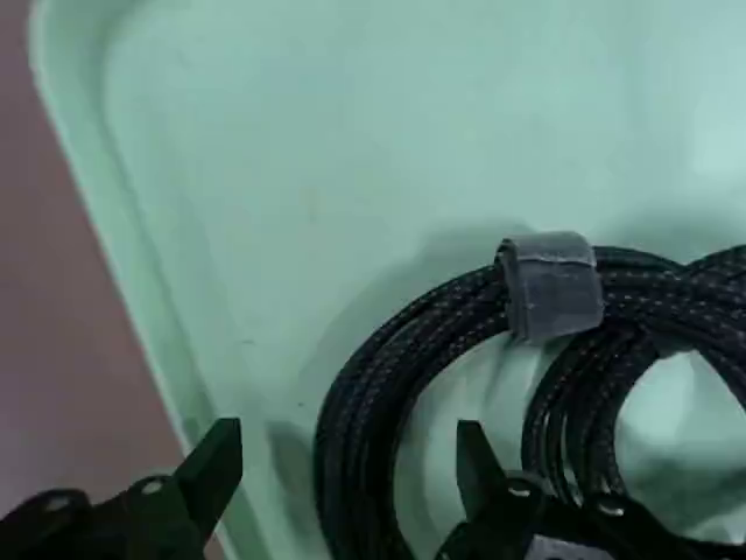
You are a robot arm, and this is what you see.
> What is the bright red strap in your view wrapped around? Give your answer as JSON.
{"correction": "The strap is grey, not bright red.", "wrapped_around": "a bundle of black cable"}
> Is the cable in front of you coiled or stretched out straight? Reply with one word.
Coiled
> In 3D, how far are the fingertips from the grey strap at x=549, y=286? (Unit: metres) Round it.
0.08
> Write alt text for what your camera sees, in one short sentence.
A robot gripper hovers over looped black braided cable in a pale green tray.
